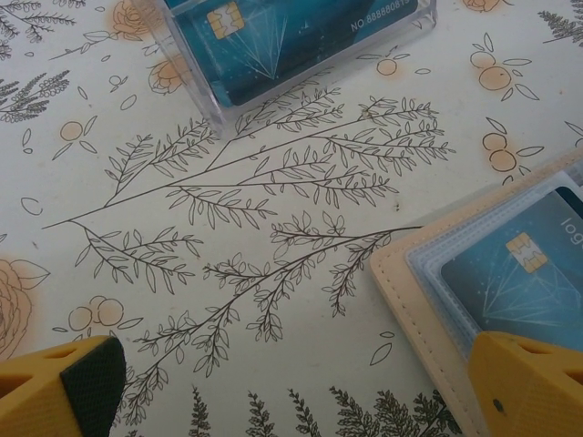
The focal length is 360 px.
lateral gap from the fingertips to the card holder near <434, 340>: Right: 0.044 metres
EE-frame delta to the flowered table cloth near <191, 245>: Left: 0.037 metres, up: 0.008 metres, forward: 0.042 metres
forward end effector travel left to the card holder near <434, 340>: 0.016 metres
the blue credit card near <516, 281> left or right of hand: Right
